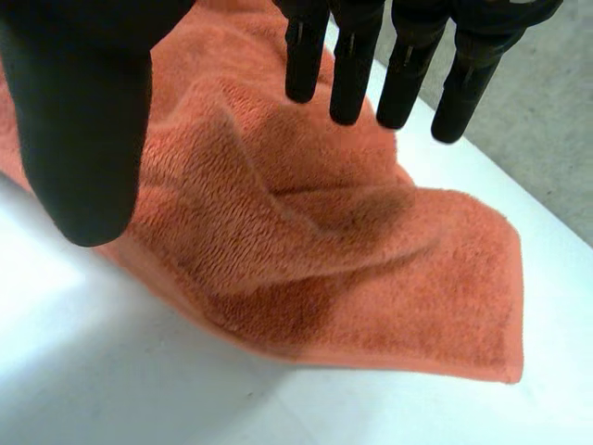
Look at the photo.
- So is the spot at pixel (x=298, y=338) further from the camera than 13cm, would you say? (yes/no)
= Yes.
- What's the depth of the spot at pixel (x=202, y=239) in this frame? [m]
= 0.164
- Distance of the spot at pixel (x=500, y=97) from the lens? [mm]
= 539
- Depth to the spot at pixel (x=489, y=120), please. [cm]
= 55.7
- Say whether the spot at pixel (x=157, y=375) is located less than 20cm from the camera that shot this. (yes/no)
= Yes.
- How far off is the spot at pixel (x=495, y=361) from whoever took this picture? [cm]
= 21.9
